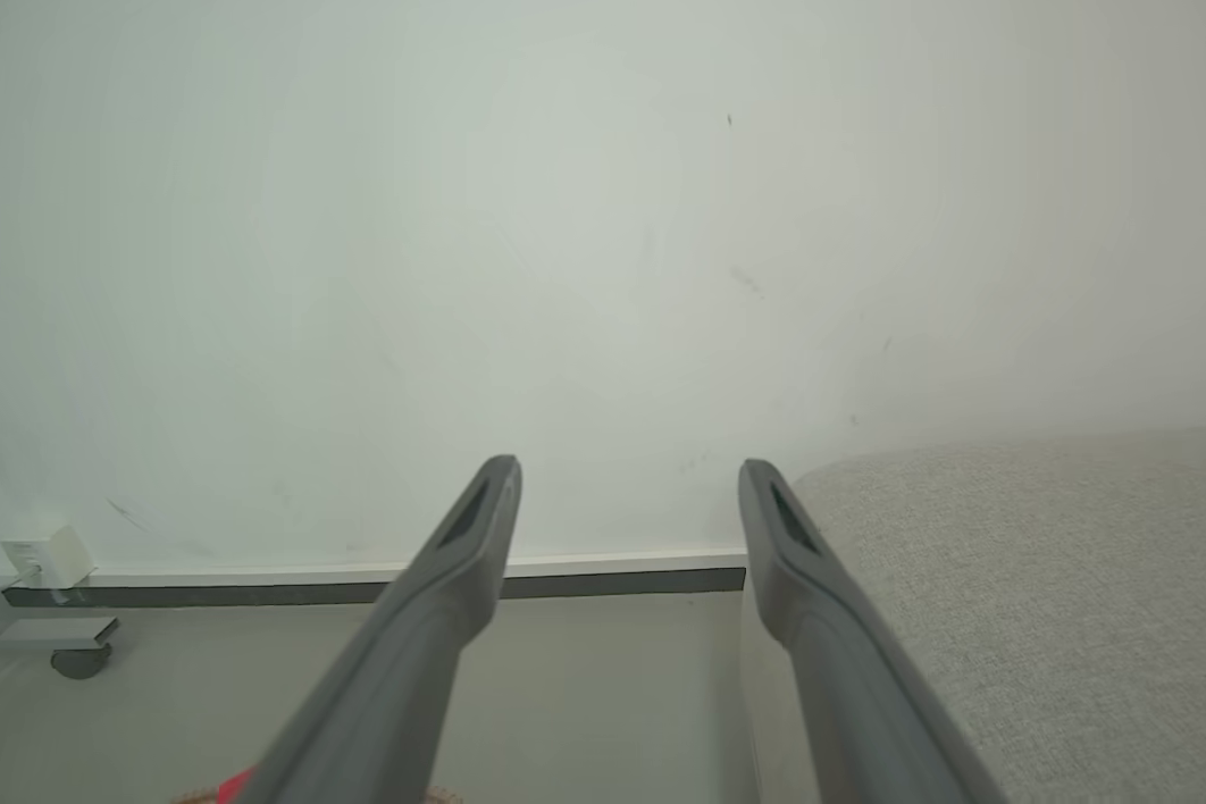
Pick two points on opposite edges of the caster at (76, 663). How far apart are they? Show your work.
Actual size ≈ 6.9 cm
Opposite edges: (53, 667), (108, 659)
Size in pixels = sqrt((108 - 53)^2 + (667 - 659)^2) = 56 px
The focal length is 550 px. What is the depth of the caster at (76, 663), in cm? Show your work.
Depth = focal length * actual size / size in pixels = 550 * 6.9 / 56 = 67.8 cm
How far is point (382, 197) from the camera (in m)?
0.587
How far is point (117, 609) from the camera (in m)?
0.853
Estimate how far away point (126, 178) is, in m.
0.587
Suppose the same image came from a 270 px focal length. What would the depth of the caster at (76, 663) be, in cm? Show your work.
Depth = focal length * actual size / size in pixels = 270 * 6.9 / 56 = 33.3 cm
